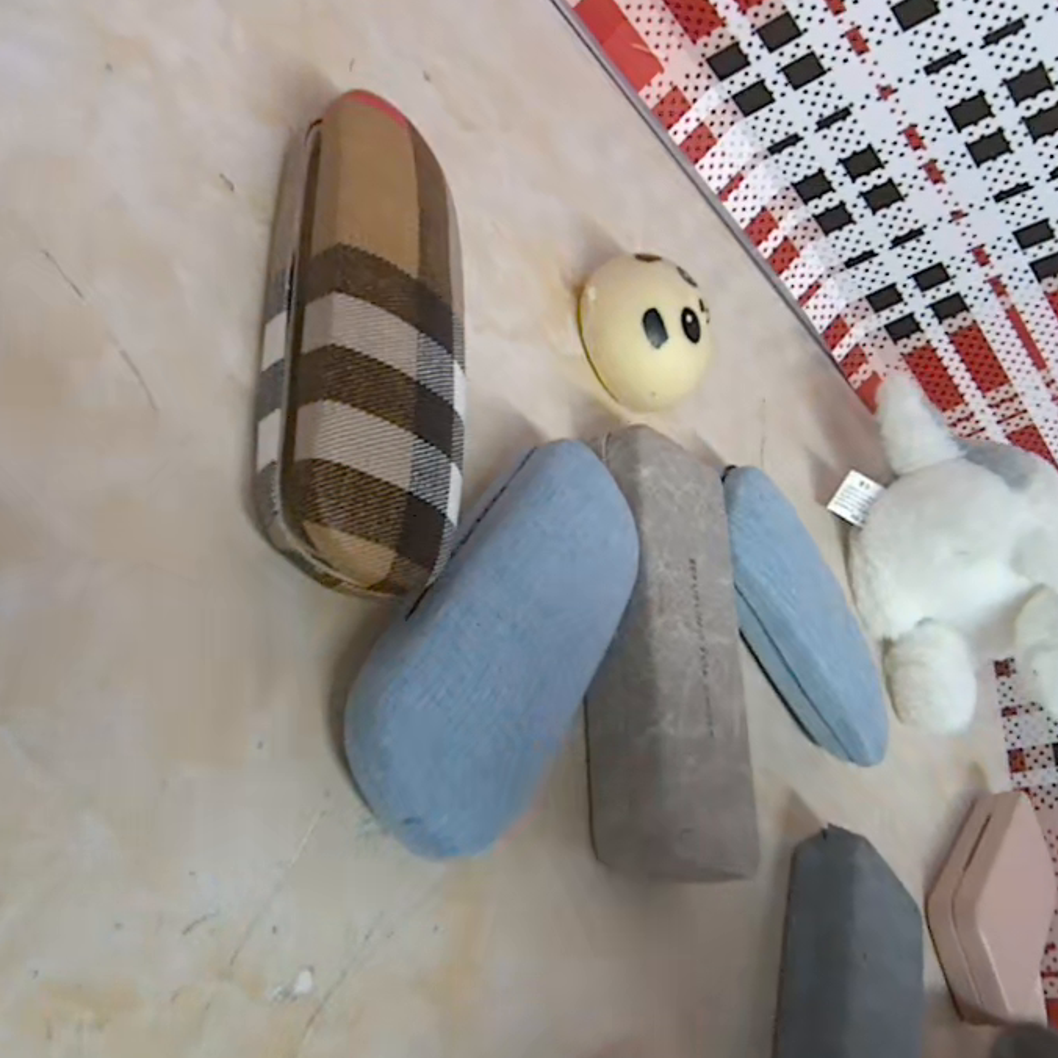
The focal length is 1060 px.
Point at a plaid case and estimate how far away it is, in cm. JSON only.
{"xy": [368, 335], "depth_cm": 30.0}
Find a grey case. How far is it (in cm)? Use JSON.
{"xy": [670, 786], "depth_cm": 36.6}
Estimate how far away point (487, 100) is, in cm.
47.2
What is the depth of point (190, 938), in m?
0.251
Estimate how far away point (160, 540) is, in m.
0.276
